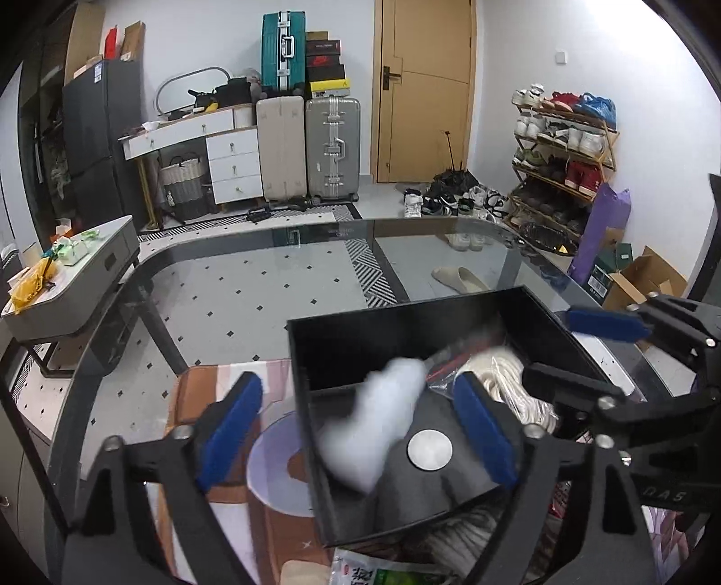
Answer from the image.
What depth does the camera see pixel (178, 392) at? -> 185 mm
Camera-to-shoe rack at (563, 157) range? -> 1147 mm
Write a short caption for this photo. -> A gripper's view of a glass table in a tiled room, with luggage and footwear in the background.
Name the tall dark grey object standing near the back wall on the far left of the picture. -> It is a refrigerator.
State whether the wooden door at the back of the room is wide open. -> No, the wooden door is closed.
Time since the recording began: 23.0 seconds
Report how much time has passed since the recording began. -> 23.0 seconds
